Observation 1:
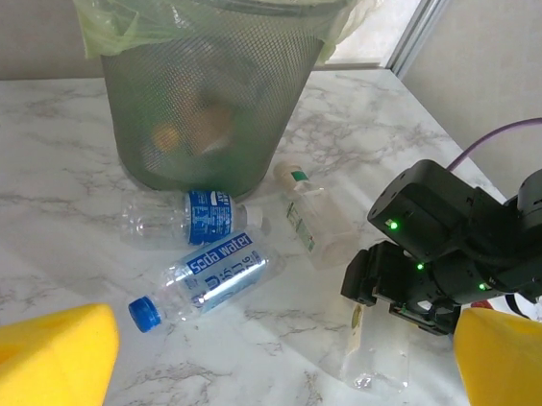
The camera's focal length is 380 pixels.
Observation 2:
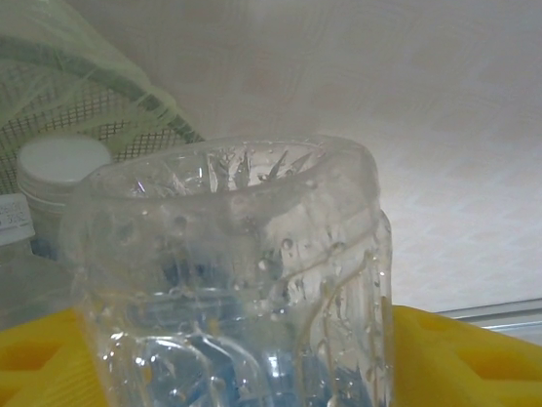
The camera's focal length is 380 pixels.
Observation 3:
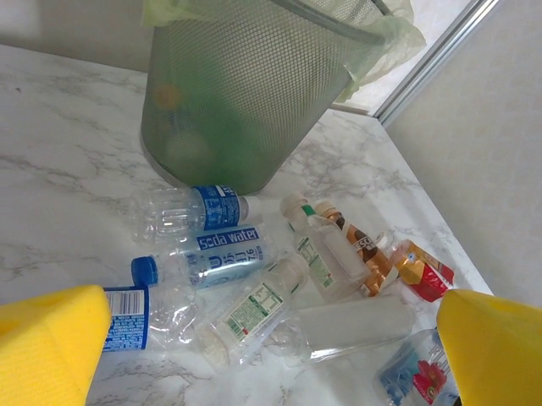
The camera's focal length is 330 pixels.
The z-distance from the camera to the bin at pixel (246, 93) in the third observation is 32.1 centimeters.
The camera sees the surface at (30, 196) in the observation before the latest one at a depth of 14.4 centimeters.
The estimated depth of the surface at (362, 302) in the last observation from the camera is 41.7 centimeters.
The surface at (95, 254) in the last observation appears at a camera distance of 35.4 centimeters.
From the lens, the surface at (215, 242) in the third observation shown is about 36.5 centimeters away.
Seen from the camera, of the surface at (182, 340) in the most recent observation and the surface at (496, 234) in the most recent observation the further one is the surface at (496, 234) in the most recent observation.
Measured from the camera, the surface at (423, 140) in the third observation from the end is 73.9 centimeters away.
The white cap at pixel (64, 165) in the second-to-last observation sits 15.7 centimeters from the camera.
